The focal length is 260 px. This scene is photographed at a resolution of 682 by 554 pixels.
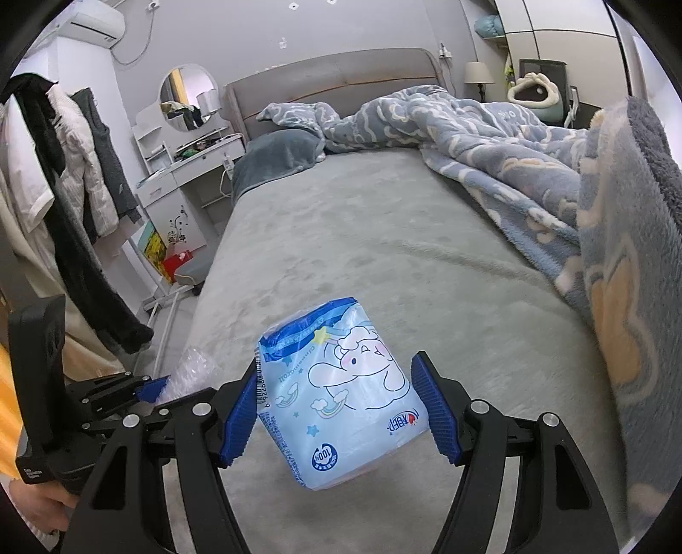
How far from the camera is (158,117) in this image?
3.967 ft

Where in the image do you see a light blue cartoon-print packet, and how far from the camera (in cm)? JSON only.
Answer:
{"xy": [341, 392], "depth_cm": 9.2}

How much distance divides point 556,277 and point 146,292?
5.572ft

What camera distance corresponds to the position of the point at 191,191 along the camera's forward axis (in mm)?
1497

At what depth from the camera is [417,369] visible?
101 mm

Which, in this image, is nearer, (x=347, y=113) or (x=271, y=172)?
(x=271, y=172)

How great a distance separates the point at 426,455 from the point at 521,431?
102 millimetres

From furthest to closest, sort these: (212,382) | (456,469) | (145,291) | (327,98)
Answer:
1. (327,98)
2. (145,291)
3. (212,382)
4. (456,469)

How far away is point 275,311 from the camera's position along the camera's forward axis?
302mm

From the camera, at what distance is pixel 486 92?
1560 millimetres

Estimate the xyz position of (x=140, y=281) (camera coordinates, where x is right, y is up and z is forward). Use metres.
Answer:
(-1.144, 0.032, 1.173)

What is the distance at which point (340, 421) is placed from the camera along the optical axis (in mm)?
86

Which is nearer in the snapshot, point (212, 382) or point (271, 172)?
point (212, 382)

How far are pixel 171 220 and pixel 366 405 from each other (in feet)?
5.927

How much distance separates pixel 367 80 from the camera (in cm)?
135.4

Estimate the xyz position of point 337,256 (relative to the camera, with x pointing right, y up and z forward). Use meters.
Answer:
(-0.004, 0.042, 0.360)

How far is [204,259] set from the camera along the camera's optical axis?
1.324m

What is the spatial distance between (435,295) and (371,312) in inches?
2.68
